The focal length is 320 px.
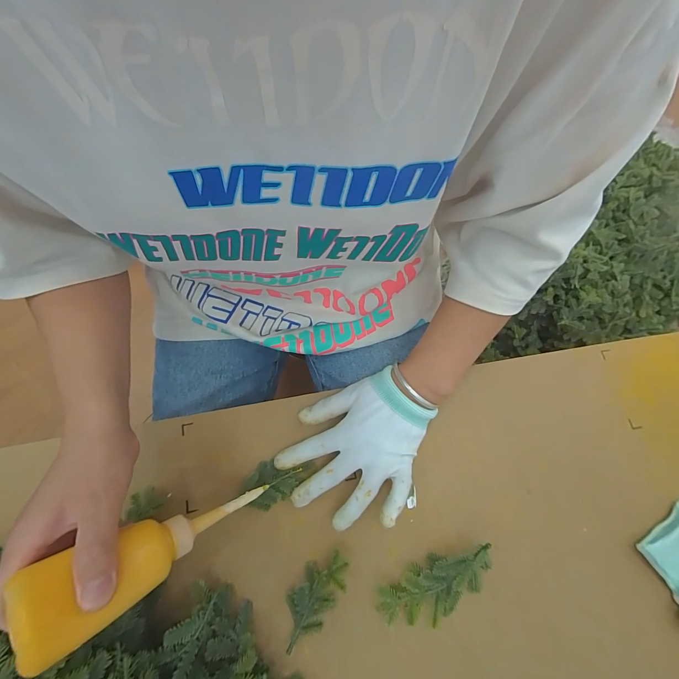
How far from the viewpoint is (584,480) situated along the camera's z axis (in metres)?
0.350

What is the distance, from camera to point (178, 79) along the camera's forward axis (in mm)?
166

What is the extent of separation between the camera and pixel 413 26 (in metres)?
0.152

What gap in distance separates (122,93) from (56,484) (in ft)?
0.823

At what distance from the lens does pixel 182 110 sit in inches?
6.99

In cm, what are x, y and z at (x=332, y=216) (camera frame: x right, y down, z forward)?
(-0.5, -8.9, 23.4)

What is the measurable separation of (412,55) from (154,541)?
0.341 m

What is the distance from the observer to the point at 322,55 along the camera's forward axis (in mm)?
158

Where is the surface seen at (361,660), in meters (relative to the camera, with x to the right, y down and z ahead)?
(0.021, 0.303, 0.307)

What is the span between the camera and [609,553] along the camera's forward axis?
330 millimetres

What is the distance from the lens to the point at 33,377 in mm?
795

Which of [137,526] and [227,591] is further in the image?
[227,591]

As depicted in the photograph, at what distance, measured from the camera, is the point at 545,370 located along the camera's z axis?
389 mm

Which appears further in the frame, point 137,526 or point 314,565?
point 314,565

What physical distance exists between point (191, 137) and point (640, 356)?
50.5 centimetres

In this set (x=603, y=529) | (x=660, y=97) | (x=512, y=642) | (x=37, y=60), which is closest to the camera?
(x=37, y=60)

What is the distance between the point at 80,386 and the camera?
0.261 meters

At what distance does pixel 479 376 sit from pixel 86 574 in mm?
376

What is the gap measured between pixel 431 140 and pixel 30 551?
1.176ft

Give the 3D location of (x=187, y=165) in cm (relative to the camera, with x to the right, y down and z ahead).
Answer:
(-9.4, -10.8, 20.1)

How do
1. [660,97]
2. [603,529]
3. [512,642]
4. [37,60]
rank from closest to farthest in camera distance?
[37,60], [660,97], [512,642], [603,529]

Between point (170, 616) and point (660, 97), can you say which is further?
point (170, 616)

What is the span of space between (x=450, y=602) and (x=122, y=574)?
10.64 inches
